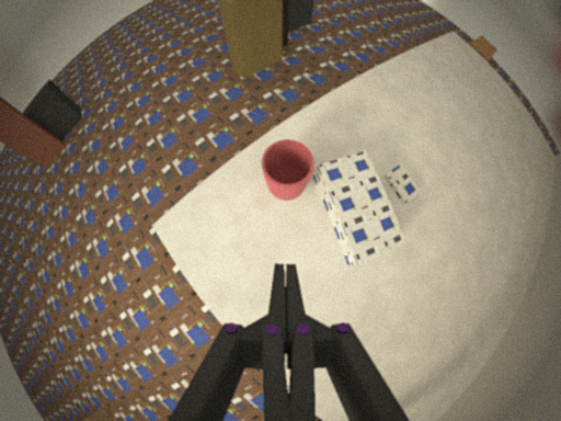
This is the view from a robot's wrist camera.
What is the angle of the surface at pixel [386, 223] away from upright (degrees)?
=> 90
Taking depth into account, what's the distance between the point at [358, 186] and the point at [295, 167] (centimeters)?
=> 15
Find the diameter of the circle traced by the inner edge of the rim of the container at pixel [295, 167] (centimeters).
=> 8
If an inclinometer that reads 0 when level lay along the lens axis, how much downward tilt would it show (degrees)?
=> 77
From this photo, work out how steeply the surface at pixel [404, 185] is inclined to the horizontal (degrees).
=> 0
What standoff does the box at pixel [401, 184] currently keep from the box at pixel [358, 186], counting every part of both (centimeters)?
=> 5
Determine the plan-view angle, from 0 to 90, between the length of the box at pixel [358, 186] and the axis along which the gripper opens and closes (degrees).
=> 70
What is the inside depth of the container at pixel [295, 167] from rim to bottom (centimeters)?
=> 10
